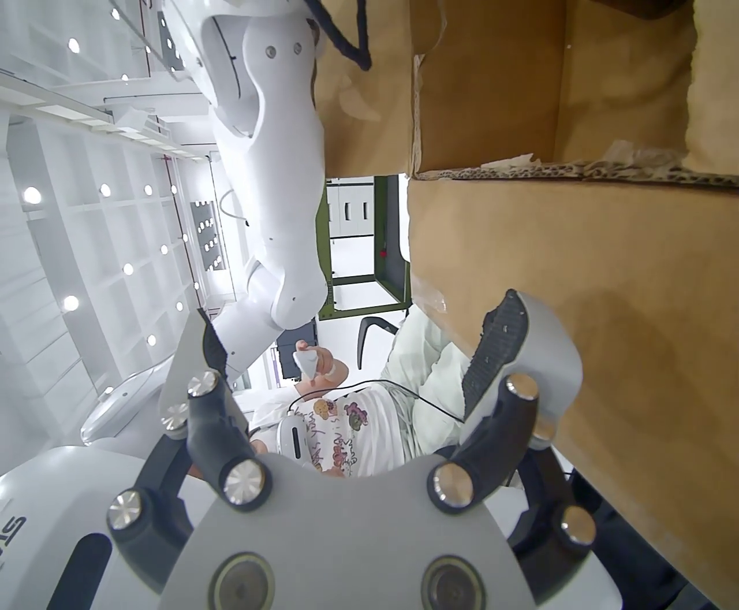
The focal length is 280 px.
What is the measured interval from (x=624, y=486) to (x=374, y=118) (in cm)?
29.4

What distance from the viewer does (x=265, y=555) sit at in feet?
0.15

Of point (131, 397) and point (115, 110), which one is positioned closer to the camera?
point (131, 397)

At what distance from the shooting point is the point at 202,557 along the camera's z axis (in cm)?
4.4

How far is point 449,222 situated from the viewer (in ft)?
0.61

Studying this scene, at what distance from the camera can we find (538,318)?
0.08 m

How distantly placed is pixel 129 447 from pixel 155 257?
6780 mm

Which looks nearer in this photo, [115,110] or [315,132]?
[315,132]

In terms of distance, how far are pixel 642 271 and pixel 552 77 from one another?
0.28 m

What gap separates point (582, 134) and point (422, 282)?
193 mm

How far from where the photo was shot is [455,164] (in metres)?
0.25

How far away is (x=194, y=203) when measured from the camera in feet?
20.95

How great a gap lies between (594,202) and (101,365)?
626.8 cm

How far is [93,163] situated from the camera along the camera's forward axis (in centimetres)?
434.1

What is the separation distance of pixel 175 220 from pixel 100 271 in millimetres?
2453

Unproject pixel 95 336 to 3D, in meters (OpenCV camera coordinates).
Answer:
(-4.320, 0.726, 4.191)

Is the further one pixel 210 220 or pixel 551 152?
pixel 210 220

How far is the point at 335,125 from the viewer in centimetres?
27.7

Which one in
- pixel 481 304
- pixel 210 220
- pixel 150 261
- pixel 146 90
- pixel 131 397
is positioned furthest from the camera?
pixel 210 220

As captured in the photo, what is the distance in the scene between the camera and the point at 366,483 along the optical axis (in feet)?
0.19

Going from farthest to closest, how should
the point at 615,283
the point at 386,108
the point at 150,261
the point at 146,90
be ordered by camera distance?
the point at 150,261
the point at 146,90
the point at 386,108
the point at 615,283

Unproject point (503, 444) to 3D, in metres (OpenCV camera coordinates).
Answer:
(0.033, 0.036, 0.062)

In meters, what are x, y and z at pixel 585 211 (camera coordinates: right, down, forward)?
(0.082, -0.030, 0.096)
